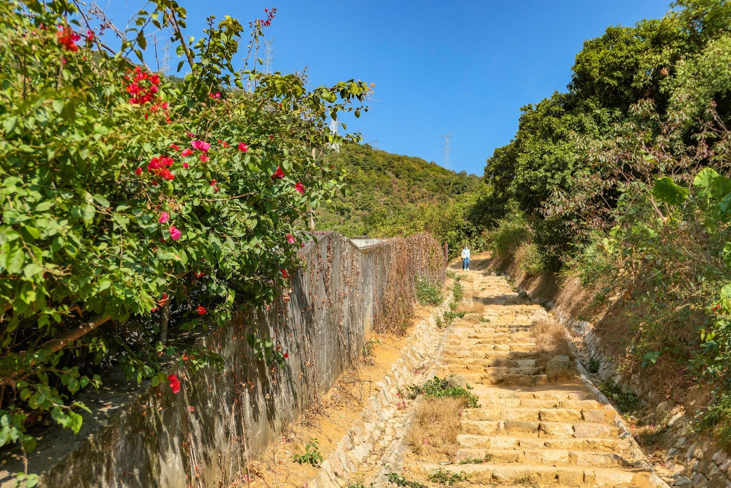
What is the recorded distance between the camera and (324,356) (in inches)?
275

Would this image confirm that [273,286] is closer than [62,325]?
No

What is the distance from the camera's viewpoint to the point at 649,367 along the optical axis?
781cm

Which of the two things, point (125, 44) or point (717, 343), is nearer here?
point (125, 44)

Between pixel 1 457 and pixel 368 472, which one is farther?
pixel 368 472

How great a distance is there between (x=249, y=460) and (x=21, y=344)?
241 centimetres

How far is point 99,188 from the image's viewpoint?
2.50m

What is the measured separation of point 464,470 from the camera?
6.06 meters

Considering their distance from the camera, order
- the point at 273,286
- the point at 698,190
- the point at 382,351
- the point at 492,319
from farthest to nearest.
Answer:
the point at 492,319
the point at 382,351
the point at 698,190
the point at 273,286

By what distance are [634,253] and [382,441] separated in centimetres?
576

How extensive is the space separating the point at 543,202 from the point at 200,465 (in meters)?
12.4

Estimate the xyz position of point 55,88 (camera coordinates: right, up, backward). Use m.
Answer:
(-1.47, 0.74, -2.28)

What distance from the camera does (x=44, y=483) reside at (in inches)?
91.4

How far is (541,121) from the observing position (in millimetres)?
17859

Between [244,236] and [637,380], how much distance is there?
7354mm

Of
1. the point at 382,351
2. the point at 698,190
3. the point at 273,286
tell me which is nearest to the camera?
the point at 273,286

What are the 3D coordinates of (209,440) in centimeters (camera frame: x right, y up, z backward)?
(-128, -161, -394)

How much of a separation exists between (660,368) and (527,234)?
59.3 feet

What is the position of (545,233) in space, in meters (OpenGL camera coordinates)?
(6.20, 0.37, -16.58)

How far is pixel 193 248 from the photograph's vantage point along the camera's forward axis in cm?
282

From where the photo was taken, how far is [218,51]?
399 centimetres

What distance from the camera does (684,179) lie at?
10203 millimetres

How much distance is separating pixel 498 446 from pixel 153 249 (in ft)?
19.3
